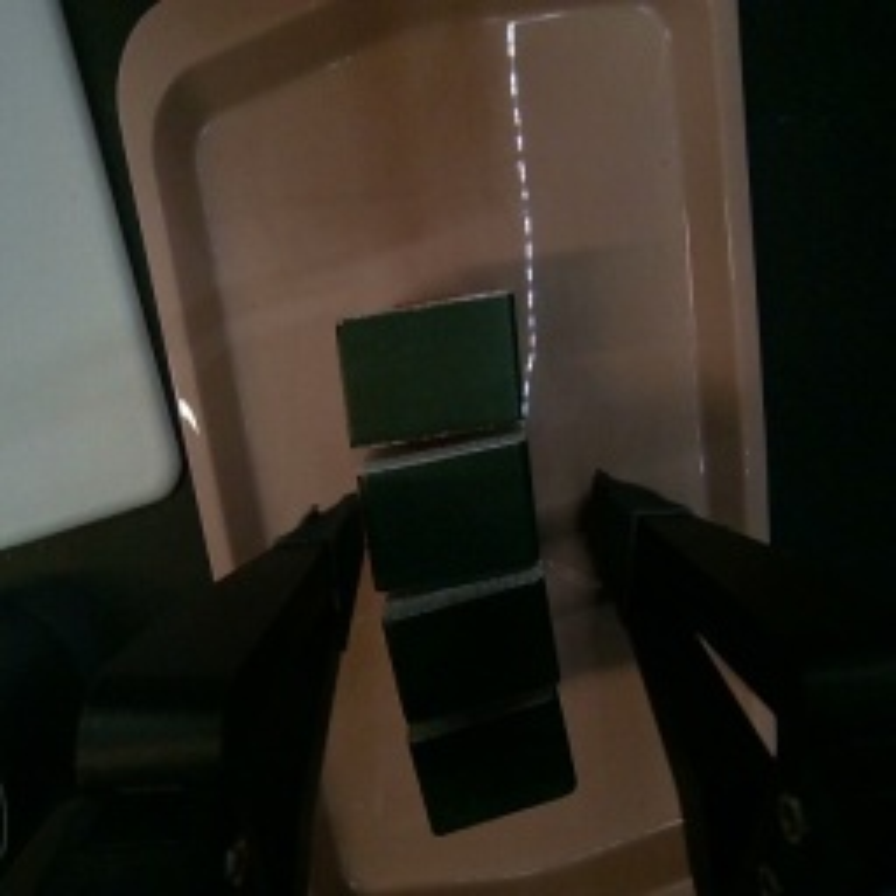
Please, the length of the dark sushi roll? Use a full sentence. Based on the photo, the length of the dark sushi roll is estimated at 37 millimetres.
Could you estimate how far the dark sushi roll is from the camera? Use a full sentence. The camera is separated from the dark sushi roll by 124 millimetres.
